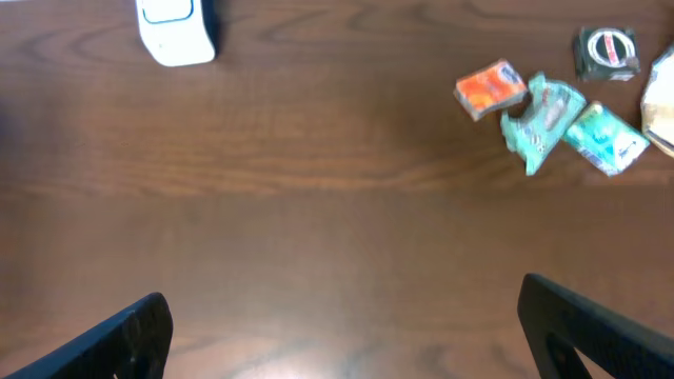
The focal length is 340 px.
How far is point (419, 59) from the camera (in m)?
0.484
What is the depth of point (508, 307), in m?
0.388
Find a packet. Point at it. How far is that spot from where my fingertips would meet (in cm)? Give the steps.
Where the fingertips would meet: at (333, 313), depth ≈ 9.5 cm
Packet: at (532, 132), depth ≈ 40.5 cm
Ahead = object depth - fingertip depth = 40.5 - 9.5 = 31.0 cm
Right of the fingertips ≈ 23.7 cm
Down from the fingertips ≈ -10.2 cm
Total distance = sqrt(ahead^2 + right^2 + down^2) = sqrt(31.0^2 + 23.7^2 + (-10.2)^2) = 40.3 cm
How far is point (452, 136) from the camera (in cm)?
45.0
